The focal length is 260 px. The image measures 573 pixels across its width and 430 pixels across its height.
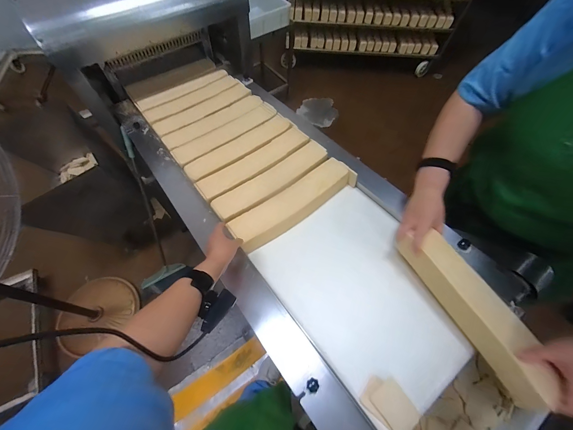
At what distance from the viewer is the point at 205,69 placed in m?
1.188

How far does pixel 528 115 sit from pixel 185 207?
32.72 inches

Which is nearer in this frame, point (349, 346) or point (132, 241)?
point (349, 346)

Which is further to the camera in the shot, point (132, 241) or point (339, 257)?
point (132, 241)

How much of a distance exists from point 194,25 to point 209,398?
158.5cm

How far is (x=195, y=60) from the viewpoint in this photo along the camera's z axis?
3.772 feet

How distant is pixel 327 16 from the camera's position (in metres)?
2.308

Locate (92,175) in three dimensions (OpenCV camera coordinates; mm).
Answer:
(-1029, -212, 1364)

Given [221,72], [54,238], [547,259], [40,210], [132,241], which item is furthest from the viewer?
[132,241]

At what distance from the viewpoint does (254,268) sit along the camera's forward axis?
2.041ft

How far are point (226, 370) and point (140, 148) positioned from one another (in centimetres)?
105.3

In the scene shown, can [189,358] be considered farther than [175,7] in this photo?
Yes

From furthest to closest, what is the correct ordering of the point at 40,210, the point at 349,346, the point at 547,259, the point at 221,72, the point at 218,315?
the point at 40,210
the point at 221,72
the point at 547,259
the point at 349,346
the point at 218,315

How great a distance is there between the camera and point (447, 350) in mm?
503

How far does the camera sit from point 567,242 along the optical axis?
0.604 m

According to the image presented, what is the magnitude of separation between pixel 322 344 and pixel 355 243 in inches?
9.97

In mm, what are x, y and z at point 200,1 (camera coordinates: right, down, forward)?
(-301, -744, 895)

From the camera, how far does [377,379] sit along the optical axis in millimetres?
482

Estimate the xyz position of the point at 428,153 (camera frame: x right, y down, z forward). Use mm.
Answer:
(333, -145, 604)

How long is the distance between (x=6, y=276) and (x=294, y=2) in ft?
9.221

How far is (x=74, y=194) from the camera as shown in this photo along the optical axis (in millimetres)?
1360

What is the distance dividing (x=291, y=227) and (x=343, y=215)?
0.487 ft

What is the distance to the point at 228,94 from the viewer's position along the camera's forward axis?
97.7 cm
